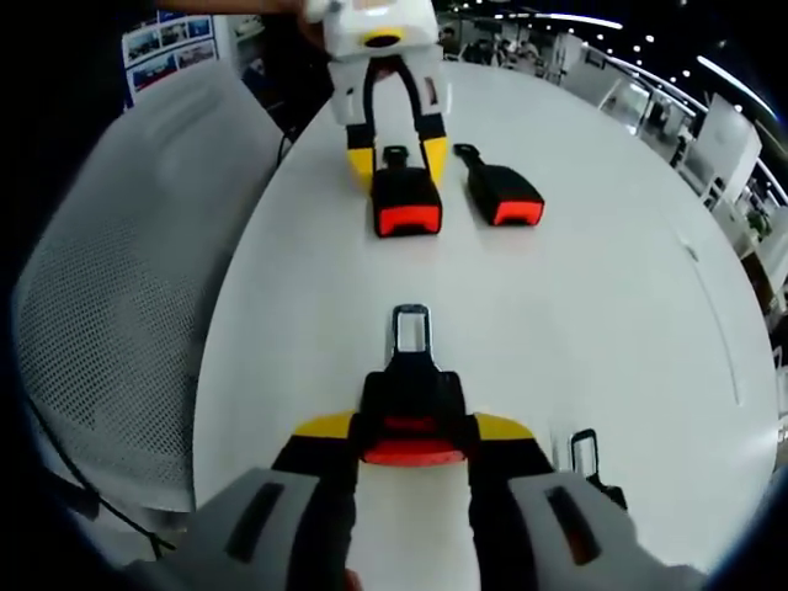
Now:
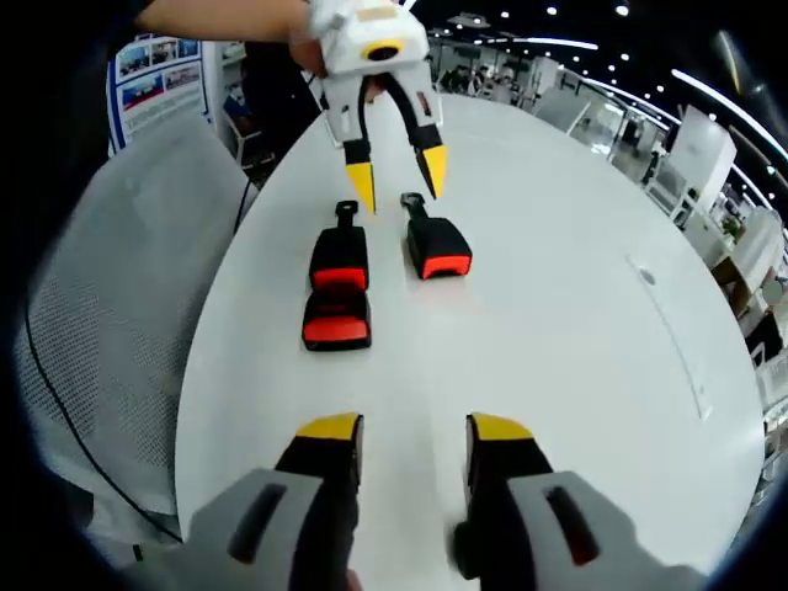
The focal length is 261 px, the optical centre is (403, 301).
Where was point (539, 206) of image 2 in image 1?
[589, 170]
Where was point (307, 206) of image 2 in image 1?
hidden
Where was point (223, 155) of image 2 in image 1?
[253, 106]
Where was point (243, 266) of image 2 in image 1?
[279, 213]
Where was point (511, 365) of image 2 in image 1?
[589, 322]
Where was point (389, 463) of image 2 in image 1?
hidden
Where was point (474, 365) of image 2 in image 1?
[556, 320]
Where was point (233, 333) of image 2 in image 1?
[269, 284]
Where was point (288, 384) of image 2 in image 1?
[342, 342]
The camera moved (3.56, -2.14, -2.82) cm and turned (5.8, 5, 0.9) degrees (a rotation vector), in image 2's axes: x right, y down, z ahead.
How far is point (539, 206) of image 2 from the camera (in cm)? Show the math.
Same point in image 1: (589, 170)
Lens distortion: too large to triangulate
Depth: about 35.5 cm
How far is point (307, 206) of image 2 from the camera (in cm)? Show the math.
Same point in image 1: hidden, so can't triangulate
Depth: about 30.8 cm
